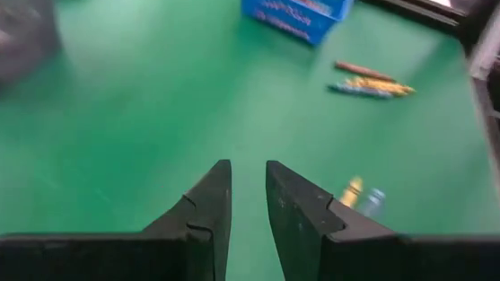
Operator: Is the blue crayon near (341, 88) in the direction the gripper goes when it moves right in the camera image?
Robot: Yes.
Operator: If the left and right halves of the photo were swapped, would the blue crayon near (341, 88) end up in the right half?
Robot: No.
